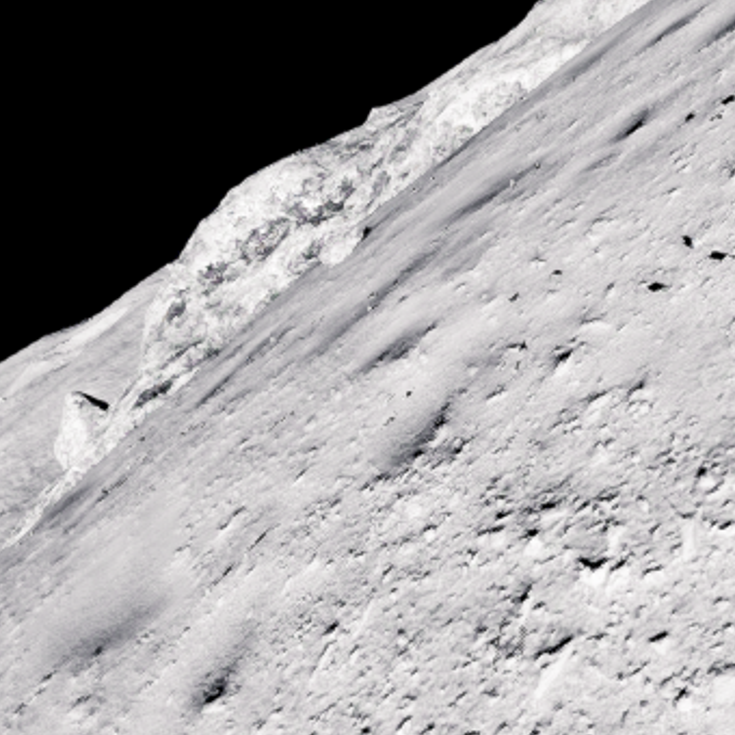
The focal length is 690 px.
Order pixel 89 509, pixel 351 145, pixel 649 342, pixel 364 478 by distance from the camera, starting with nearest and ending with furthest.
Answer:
pixel 649 342, pixel 364 478, pixel 89 509, pixel 351 145

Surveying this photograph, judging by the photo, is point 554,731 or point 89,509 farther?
point 89,509

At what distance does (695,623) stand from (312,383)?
11.3ft

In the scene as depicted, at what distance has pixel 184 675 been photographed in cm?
372

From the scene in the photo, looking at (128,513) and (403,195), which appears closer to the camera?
(128,513)

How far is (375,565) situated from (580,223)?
229 cm

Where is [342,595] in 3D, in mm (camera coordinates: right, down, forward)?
(-96, 956, 3279)

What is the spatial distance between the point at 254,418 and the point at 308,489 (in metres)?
1.55

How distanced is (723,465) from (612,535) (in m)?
0.44

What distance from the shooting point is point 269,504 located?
4304 mm

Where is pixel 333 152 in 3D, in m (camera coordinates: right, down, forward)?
(-0.61, -3.99, 12.28)

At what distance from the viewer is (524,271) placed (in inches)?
163

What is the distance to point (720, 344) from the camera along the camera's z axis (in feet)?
8.73

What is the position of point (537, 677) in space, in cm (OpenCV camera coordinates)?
(54, 93, 234)

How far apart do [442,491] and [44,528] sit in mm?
6212

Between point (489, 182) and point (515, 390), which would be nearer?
point (515, 390)

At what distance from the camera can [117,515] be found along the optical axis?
616 centimetres

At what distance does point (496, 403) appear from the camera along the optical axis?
342 centimetres

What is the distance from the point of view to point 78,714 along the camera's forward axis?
414cm

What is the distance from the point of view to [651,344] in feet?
9.61

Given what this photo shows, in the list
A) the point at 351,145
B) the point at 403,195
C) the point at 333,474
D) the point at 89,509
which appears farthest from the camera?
the point at 351,145

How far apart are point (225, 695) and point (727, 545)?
2265 millimetres

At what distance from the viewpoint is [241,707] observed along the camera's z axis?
3261mm
